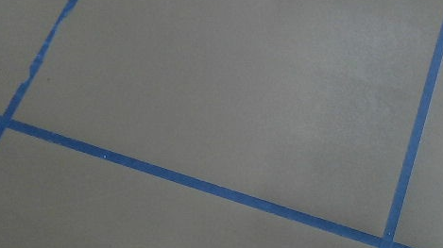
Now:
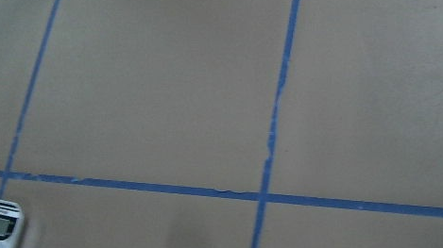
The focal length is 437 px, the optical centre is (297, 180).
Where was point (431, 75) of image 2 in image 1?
[220, 44]
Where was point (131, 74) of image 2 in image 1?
out of view
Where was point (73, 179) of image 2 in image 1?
out of view
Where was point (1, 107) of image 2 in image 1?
out of view
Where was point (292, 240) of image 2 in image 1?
[19, 175]
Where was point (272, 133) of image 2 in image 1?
[39, 56]
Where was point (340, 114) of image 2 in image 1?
[118, 56]
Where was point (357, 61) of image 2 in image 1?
[155, 8]
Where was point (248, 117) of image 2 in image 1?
[20, 32]
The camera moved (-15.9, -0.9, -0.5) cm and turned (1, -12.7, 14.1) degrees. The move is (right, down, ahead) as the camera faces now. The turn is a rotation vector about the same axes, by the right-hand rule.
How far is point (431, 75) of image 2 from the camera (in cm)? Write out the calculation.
In image 1: (220, 44)
Lens distortion: small
With the camera's turn undone = (220, 44) rotated by (-1, 12.7, -14.1) degrees = (288, 66)
Parallax in x = 288 − 431 = -143 px
Pixels from centre = 288 − 297 = -9 px
Depth = (focal length × move right − pixels from centre × move ahead) / parallax = (437 × (-15.9) − (-9) × (-0.5)) / (-143) = (-6948.3 − 4.5) / (-143) = -6952.8 / (-143) = 48.6 cm
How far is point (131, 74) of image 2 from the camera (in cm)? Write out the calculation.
In image 1: out of view, so can't triangulate
Depth by eye ≈ 60.6 cm
